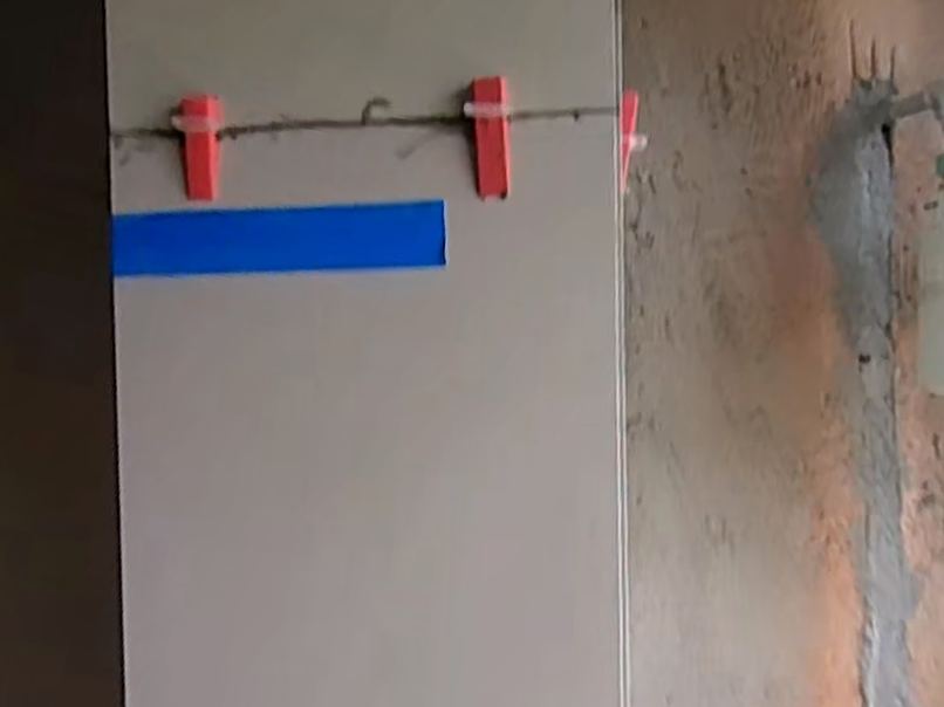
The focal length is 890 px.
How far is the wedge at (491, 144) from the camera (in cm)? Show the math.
Edges: (488, 76), (495, 198)
True size ≈ 7.7 cm
Size in pixels = √((495 - 488)² + (198 - 76)²) = 122 px
Depth = focal length × true size / size in pixels = 890 × 7.7 / 122 = 56.2 cm
